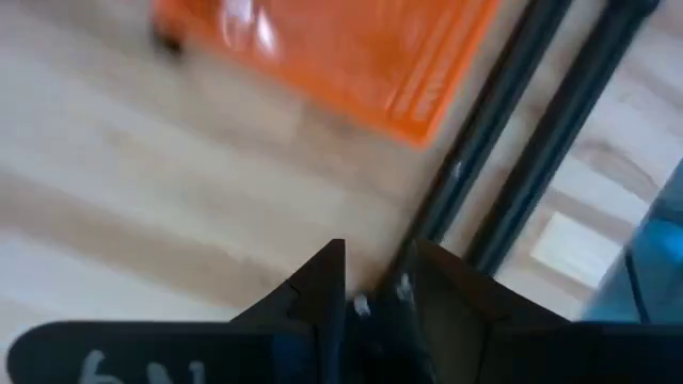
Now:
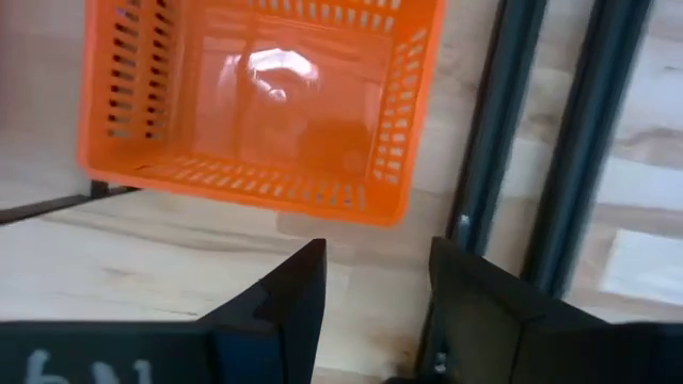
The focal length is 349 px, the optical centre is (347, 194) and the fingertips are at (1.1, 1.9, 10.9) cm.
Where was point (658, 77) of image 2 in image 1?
[616, 103]
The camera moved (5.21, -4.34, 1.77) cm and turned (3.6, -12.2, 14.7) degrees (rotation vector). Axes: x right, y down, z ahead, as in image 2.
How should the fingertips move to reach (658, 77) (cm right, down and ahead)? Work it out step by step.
In image 1: (616, 103)
Lens distortion: small
Corrected for the turn = (616, 103) rotated by (-3.6, 12.2, -14.7) degrees = (711, 22)
Shift in y = 22 - 77 = -55 px
Pixels from centre = 22 - 194 = -172 px
Depth = (focal length * move down - pixels from centre * move ahead) / shift = (349 * (-4.34) - (-172) * 1.77) / (-55) = (-1514.66 - (-304.44)) / (-55) = -1210.22 / (-55) = 22.0 cm
Right of the camera: about 19.9 cm
Down from the camera: about -7.5 cm
From the fingertips = (right, down, depth) - fingertips = (19.9, -7.5, 22.0) - (1.1, 1.9, 10.9) = (18.8, -9.4, 11.1) cm
Between the fingers? no
